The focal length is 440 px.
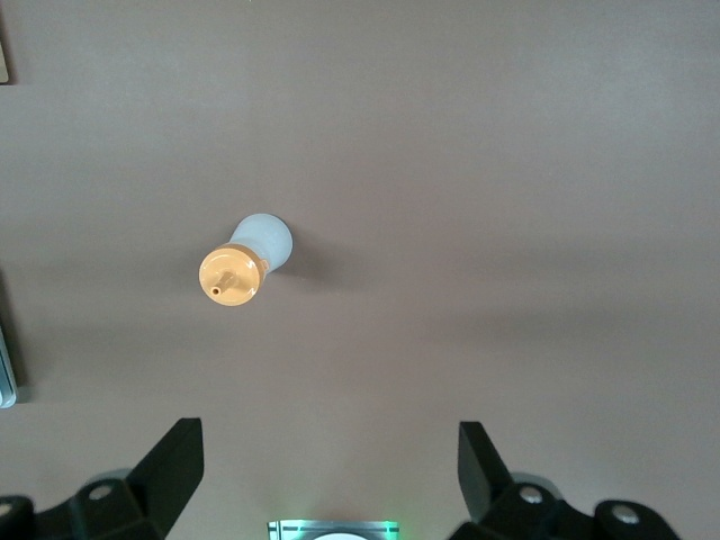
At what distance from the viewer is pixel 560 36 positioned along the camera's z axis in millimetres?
461

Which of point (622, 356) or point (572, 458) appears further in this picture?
point (572, 458)

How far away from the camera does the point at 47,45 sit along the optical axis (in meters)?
0.47

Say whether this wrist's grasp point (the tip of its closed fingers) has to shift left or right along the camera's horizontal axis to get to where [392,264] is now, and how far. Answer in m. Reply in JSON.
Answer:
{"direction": "right", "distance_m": 0.047}

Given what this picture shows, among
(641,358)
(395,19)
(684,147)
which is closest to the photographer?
(395,19)

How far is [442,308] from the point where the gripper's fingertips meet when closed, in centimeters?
40.0

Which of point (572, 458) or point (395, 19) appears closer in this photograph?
point (395, 19)

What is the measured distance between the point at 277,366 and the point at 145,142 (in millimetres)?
316

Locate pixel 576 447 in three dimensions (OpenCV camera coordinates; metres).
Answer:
(0.297, 0.243, 0.599)

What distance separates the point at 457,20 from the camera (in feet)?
1.51

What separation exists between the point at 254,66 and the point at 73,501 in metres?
0.47

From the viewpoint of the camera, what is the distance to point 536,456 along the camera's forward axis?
60.4 cm

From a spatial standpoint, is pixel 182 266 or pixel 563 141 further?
pixel 182 266

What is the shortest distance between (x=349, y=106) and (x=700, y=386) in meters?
0.58

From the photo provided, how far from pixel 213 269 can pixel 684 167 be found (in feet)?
1.73

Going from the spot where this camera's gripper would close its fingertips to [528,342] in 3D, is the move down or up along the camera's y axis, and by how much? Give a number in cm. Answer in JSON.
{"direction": "down", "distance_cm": 3.1}

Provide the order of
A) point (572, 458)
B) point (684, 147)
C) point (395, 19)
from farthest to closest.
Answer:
point (572, 458), point (684, 147), point (395, 19)

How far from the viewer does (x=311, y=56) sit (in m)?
0.47

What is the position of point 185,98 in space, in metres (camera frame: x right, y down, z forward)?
(-0.200, -0.195, 0.486)

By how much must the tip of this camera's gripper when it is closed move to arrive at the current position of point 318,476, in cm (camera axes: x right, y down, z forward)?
(-5.2, 23.4, 45.8)

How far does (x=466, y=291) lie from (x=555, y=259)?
4.47 inches

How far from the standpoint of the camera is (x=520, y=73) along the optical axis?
472 millimetres

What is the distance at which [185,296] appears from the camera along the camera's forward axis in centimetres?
55.1

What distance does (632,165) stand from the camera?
0.50m

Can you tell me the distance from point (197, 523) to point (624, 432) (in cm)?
63.2

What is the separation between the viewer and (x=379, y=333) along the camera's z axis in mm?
558

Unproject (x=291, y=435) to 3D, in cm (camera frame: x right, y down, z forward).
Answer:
(-9.8, 22.8, 60.3)
